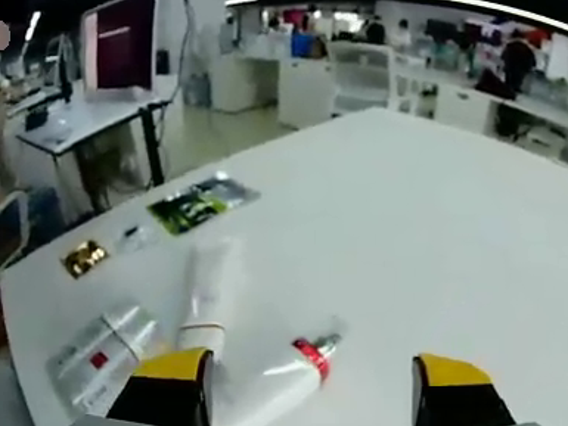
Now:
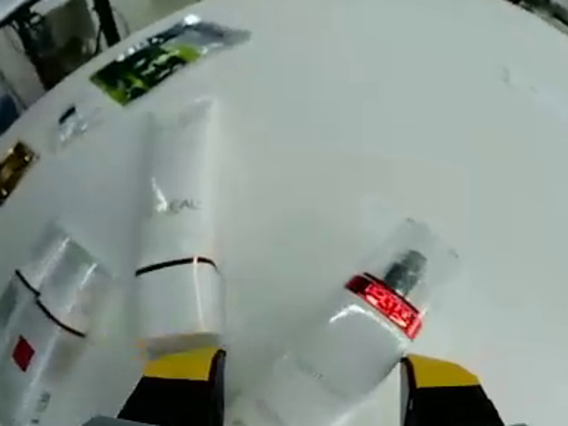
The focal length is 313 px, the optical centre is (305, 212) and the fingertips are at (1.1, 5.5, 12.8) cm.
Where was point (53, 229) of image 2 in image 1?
[129, 299]
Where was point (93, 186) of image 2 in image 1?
[150, 284]
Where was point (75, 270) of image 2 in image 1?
[142, 323]
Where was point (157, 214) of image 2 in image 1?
[195, 313]
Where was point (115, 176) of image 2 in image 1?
[167, 281]
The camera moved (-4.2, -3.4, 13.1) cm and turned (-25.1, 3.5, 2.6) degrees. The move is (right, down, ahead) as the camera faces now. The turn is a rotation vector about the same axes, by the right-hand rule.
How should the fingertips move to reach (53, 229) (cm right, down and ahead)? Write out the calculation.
In image 1: (129, 299)
Lens distortion: too large to triangulate
Depth ≈ 14.3 cm
Right of the camera ≈ -15.1 cm
Down from the camera ≈ 1.0 cm
From the fingertips = (right, down, depth) - fingertips = (-15.1, 1.0, 14.3) - (1.1, 5.5, 12.8) = (-16.2, -4.5, 1.5) cm
If I closed now, would that point be between the fingertips? no
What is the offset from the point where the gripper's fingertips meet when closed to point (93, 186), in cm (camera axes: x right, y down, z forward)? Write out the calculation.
In image 1: (150, 284)
Lens distortion: too large to triangulate
Depth ≈ 18.9 cm
Right of the camera ≈ -15.3 cm
Down from the camera ≈ -1.9 cm
From the fingertips = (right, down, depth) - fingertips = (-15.3, -1.9, 18.9) - (1.1, 5.5, 12.8) = (-16.4, -7.4, 6.1) cm
If I closed now, would that point be between the fingertips? no
